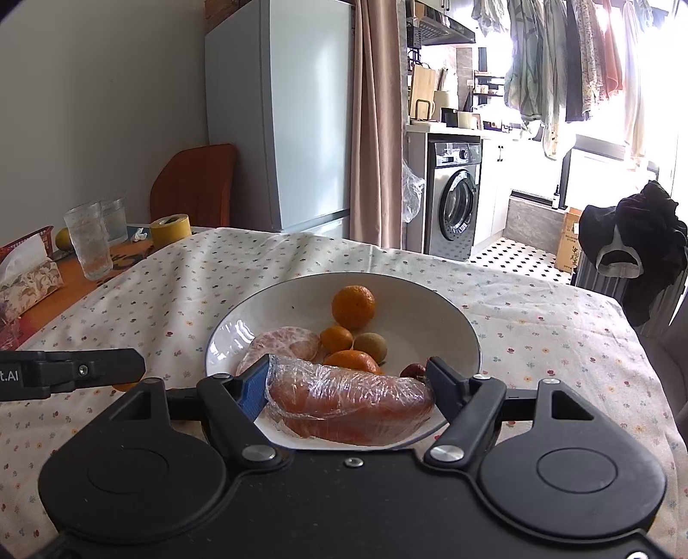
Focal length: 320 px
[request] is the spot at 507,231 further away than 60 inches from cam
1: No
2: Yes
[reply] 2: Yes
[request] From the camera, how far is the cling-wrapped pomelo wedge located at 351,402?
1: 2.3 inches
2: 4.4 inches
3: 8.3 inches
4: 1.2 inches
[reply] 2: 4.4 inches
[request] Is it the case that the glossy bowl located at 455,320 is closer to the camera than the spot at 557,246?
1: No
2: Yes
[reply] 2: Yes
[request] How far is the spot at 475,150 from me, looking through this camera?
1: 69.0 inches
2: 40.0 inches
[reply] 1: 69.0 inches
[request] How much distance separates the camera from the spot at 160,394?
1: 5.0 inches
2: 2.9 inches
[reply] 2: 2.9 inches
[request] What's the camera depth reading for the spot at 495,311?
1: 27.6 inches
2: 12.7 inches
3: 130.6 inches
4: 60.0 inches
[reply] 2: 12.7 inches
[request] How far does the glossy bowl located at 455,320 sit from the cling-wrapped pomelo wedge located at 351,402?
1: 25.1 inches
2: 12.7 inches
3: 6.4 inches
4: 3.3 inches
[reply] 3: 6.4 inches
